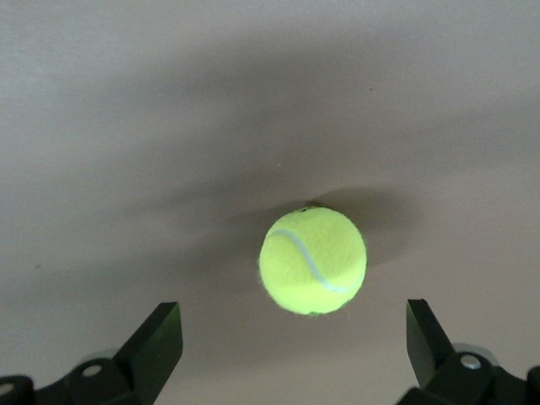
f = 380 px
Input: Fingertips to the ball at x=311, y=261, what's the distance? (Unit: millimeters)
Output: 58 mm.
